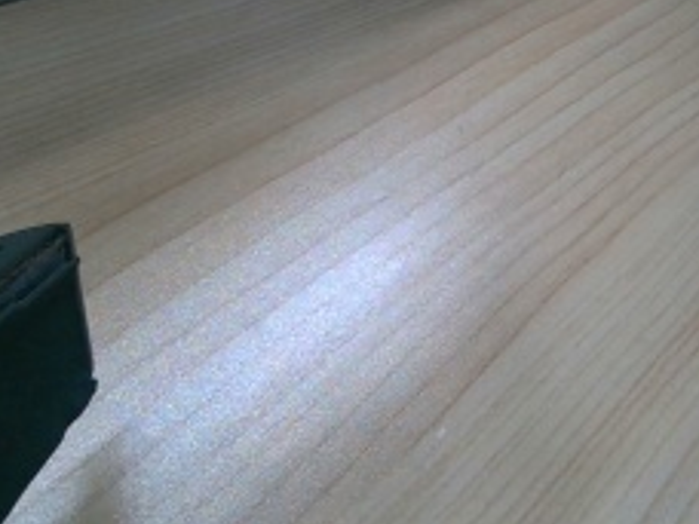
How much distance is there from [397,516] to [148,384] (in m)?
0.05

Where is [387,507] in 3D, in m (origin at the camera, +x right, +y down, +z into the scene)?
(0.007, 0.045, 0.123)

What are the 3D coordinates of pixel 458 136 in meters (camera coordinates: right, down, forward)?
(0.030, -0.034, 0.180)

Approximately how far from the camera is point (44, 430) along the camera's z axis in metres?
0.08

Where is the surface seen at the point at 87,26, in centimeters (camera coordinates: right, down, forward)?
(-6.8, -6.2, 17.5)

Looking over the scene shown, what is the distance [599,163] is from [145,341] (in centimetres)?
13.0

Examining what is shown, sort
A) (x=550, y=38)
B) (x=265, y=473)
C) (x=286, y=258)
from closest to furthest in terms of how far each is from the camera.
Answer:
(x=265, y=473) < (x=286, y=258) < (x=550, y=38)

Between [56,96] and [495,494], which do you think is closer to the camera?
[495,494]

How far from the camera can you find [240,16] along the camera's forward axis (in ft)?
0.62

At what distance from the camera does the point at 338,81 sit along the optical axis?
182 millimetres

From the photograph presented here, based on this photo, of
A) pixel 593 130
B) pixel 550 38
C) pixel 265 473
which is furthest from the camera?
pixel 550 38

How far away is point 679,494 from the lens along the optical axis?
0.14 meters

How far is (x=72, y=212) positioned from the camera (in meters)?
0.14

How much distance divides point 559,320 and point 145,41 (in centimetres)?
12.7

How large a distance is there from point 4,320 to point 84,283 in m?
0.07

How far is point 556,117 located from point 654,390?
0.09 m

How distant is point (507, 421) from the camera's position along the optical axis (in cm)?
13.7

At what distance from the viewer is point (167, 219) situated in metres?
0.15

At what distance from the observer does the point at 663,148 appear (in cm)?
19.5

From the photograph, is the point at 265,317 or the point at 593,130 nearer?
the point at 265,317

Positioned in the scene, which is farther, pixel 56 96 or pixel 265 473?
pixel 56 96

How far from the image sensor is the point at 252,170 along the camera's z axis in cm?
16.0

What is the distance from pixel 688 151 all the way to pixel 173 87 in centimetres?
14.9
